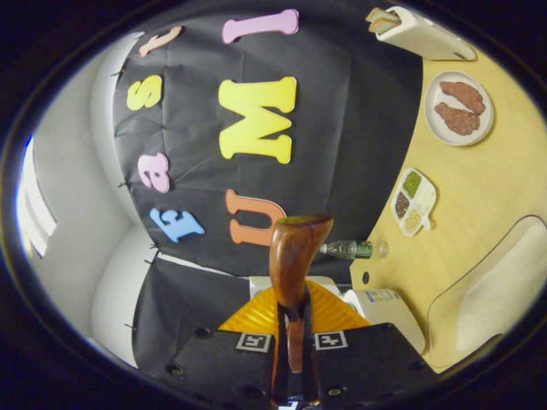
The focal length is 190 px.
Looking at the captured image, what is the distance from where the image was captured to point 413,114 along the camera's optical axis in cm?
39.9

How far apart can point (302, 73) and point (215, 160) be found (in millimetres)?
501

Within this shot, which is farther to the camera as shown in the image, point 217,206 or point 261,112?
point 217,206

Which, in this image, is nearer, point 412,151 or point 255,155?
point 412,151

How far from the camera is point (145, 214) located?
1019 mm

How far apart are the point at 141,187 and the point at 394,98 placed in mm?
1309

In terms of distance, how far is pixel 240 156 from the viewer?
0.675 metres

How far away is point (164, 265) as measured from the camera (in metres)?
1.085

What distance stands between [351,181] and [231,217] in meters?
0.557

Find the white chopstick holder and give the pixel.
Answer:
[421,35]

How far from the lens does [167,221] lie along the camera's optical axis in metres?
0.991

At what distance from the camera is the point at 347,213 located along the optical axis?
0.682 meters

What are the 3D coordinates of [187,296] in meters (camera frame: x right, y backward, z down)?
(-0.590, -0.985, 0.687)

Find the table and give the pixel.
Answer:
(469, 188)

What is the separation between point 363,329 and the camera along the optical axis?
0.056 meters

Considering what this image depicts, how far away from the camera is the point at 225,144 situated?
0.654m

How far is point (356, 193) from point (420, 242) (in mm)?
338

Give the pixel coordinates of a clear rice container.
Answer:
(498, 296)

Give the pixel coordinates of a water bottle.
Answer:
(347,249)

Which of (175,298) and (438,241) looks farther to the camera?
(175,298)

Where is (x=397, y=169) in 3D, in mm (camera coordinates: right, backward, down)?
(441, -535, -149)
